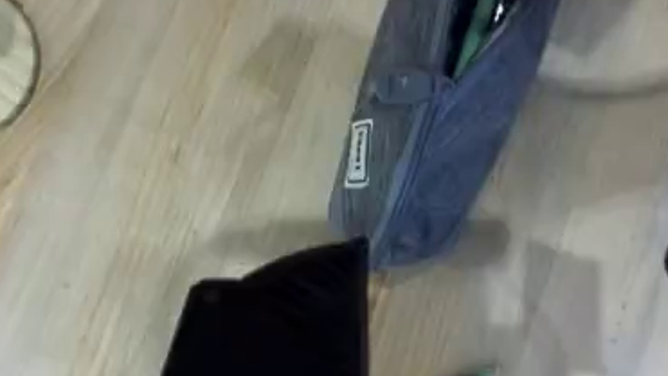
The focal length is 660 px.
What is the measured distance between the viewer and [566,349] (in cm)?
37.7

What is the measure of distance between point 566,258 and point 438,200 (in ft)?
0.315

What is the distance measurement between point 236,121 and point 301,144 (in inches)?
1.69

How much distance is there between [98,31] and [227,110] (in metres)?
0.097

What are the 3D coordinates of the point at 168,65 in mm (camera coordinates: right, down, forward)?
(-103, -76, 417)

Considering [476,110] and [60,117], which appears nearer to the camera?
[476,110]

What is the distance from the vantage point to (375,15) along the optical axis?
414 mm

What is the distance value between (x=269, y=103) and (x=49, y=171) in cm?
14.0

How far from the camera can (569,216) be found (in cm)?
38.8

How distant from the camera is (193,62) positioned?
0.417 m

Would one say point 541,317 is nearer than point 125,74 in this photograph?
Yes

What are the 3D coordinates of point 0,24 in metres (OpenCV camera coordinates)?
(-0.204, -0.101, 0.419)

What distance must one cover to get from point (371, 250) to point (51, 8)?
0.260 m

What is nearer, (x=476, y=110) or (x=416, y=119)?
(x=416, y=119)

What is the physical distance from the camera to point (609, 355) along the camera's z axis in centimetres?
37.5

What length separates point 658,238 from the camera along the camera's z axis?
383 mm

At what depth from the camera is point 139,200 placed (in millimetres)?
406

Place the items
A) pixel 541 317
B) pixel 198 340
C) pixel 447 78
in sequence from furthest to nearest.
pixel 541 317 > pixel 447 78 > pixel 198 340

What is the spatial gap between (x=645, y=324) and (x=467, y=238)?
11.6 centimetres

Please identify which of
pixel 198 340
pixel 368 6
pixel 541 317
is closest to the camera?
pixel 198 340

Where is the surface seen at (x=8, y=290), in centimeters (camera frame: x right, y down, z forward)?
(-19.5, 6.2, 40.3)

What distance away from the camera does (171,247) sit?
0.401 metres

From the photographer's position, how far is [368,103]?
342 mm
